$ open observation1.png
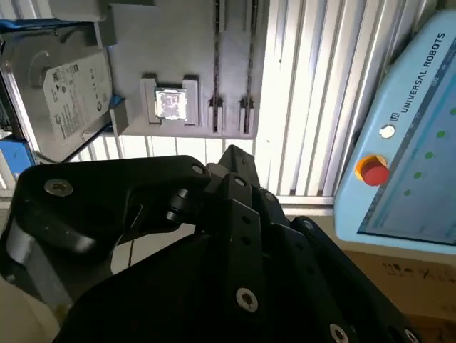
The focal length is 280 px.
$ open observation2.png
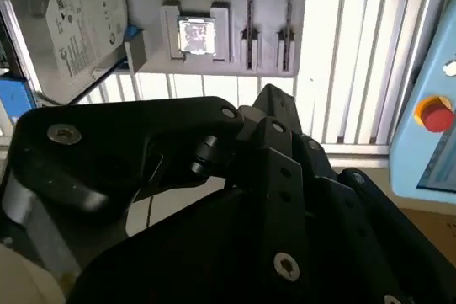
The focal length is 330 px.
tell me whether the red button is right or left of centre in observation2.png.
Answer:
right
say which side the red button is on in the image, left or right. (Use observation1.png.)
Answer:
right
